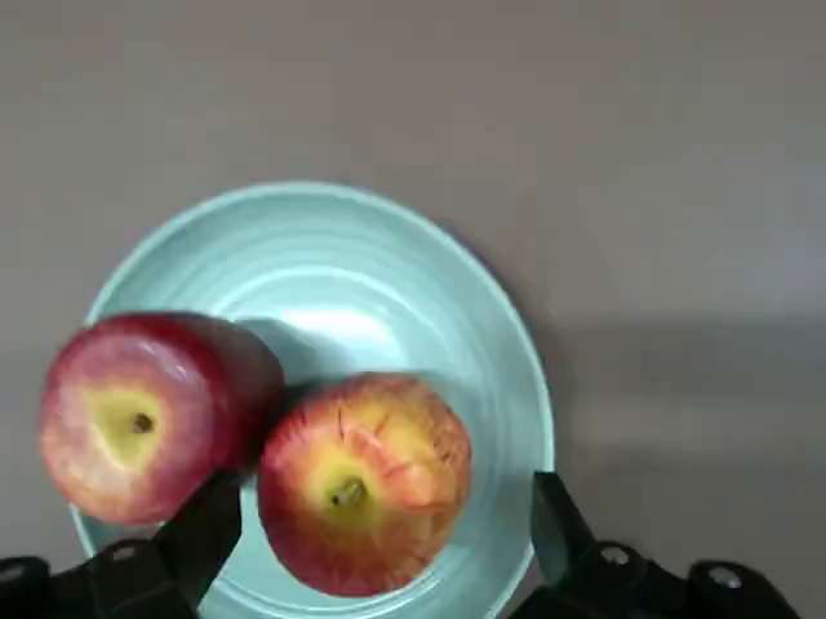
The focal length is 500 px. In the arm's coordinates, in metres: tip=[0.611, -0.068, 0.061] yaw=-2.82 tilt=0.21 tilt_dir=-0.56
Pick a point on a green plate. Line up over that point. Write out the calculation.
Green plate: at (349, 283)
Spot straight below the gripper: (388, 478)
Error right in the picture ~ -0.027 m
Error up in the picture ~ 0.067 m
Picture right, in the arm's axes = (cos(yaw), sin(yaw)) = (cos(-2.82), sin(-2.82)) = (-0.949, -0.316)
Picture up, in the arm's axes = (-sin(yaw), cos(yaw)) = (0.316, -0.949)
Move = error right * picture right + error up * picture up = -0.027 * (-0.949, -0.316) + 0.067 * (0.316, -0.949) = (0.047, -0.055) m
Goal = tip + move = (0.611, -0.068) + (0.047, -0.055) = (0.658, -0.123) m
Distance to move = sqrt(0.047**2 + (-0.055)**2) = 0.072 m
Lined up before the move (within 0.02 m)? 0.072 >= 0.02, so no
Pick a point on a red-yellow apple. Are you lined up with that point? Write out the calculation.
Red-yellow apple: at (365, 471)
Spot straight below the gripper: (388, 478)
Error right in the picture ~ -0.006 m
Error up in the picture ~ 0.004 m
Picture right, in the arm's axes = (cos(yaw), sin(yaw)) = (cos(-2.82), sin(-2.82)) = (-0.949, -0.316)
Picture up, in the arm's axes = (-sin(yaw), cos(yaw)) = (0.316, -0.949)
Move = error right * picture right + error up * picture up = -0.006 * (-0.949, -0.316) + 0.004 * (0.316, -0.949) = (0.007, -0.002) m
Goal = tip + move = (0.611, -0.068) + (0.007, -0.002) = (0.618, -0.070) m
Distance to move = sqrt(0.007**2 + (-0.002)**2) = 0.007 m
Lined up (within 0.02 m)? 0.007 < 0.02, so yes
